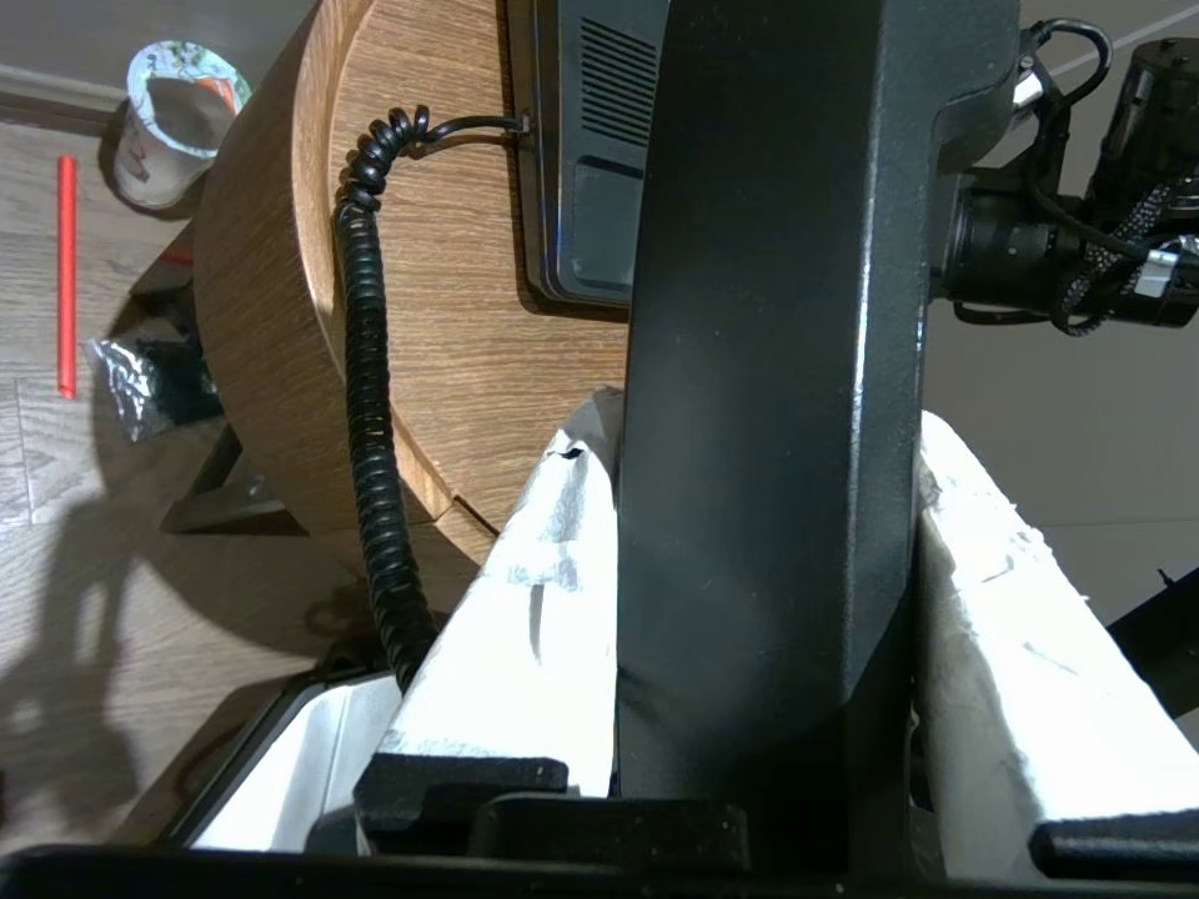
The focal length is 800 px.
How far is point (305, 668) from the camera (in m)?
0.853
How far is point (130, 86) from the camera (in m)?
0.650
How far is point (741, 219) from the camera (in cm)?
10.7
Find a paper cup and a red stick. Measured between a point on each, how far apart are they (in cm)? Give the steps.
Paper cup: at (190, 91), depth ≈ 67.5 cm
Red stick: at (68, 160), depth ≈ 75.7 cm
Gap across the image ≈ 17.0 cm
Depth gap = 75.7 - 67.5 = 8.2 cm
Total distance = √(gap across the image² + depth gap²) = √(17.0² + 8.2²) = 18.9 cm
